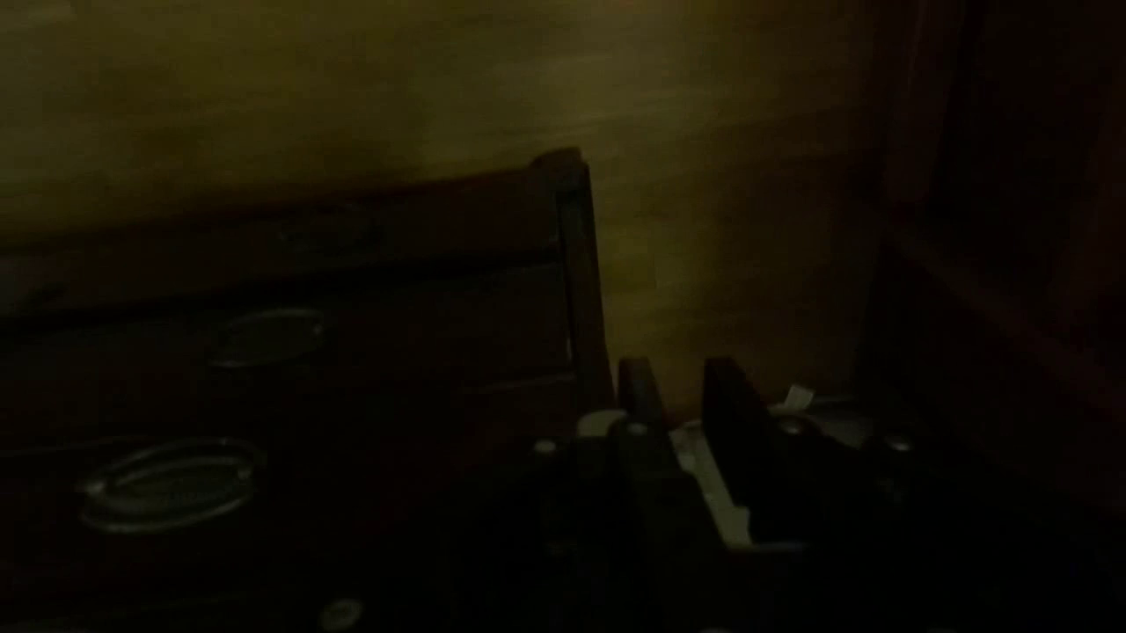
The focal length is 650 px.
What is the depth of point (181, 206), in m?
0.900
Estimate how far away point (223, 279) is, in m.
0.596
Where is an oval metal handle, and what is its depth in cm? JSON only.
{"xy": [171, 486], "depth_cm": 36.6}
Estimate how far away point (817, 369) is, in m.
1.099
